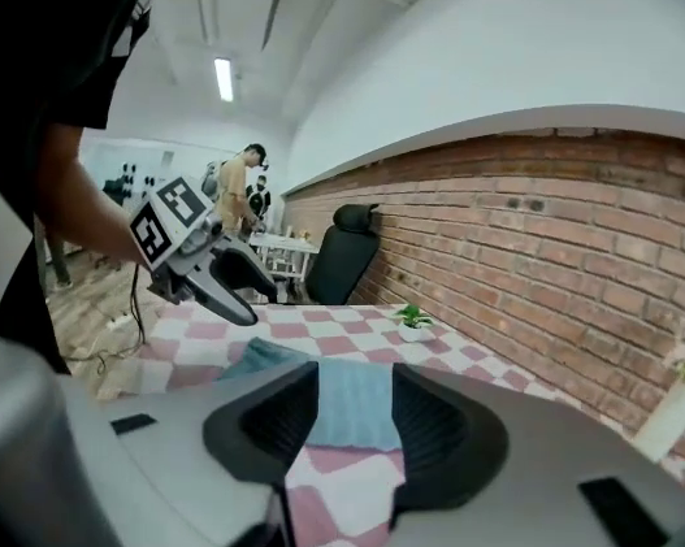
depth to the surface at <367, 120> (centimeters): 100
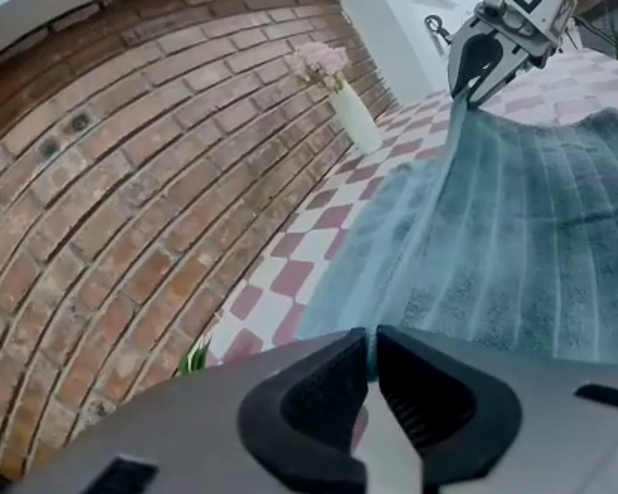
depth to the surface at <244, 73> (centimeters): 48
